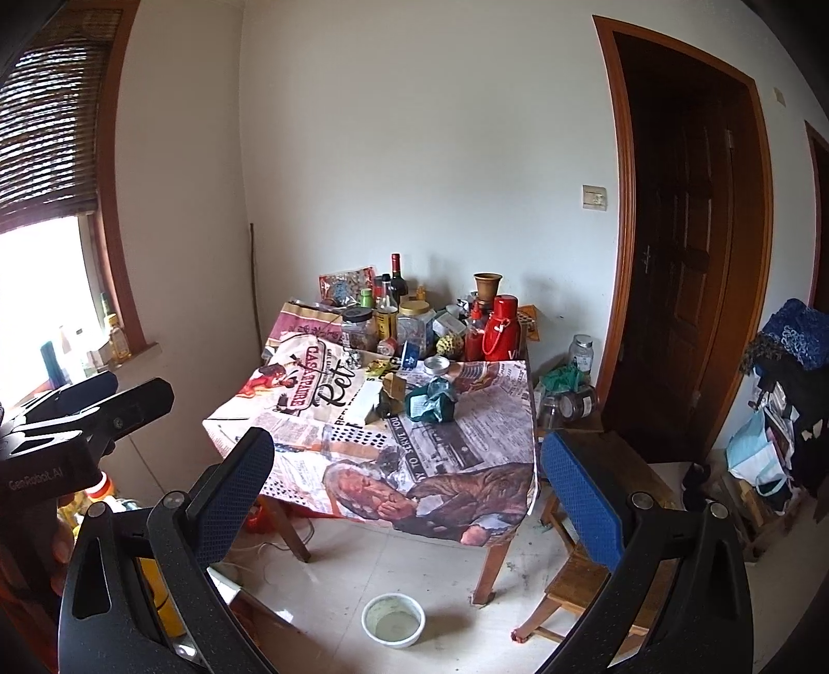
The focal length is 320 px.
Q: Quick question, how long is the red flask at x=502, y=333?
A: Approximately 17.5 centimeters.
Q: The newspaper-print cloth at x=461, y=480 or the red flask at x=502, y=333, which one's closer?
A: the newspaper-print cloth
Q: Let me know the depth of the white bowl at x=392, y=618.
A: Roughly 76.7 centimeters.
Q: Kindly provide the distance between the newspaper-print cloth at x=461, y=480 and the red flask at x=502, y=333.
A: Looks like 42.1 centimeters.
